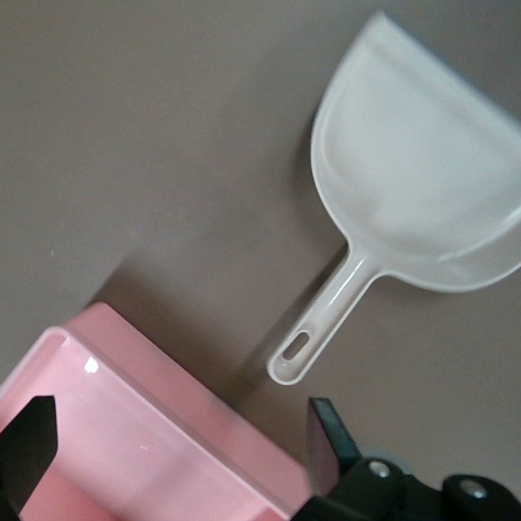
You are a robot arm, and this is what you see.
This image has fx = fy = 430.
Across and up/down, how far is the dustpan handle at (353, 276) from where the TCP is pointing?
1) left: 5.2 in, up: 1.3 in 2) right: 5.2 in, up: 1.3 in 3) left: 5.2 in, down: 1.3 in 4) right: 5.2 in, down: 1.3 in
2)
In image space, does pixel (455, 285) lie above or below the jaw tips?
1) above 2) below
1)
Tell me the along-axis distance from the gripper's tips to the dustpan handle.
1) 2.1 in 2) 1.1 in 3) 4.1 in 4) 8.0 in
4)
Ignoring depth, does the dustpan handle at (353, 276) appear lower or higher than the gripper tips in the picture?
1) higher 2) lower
1)
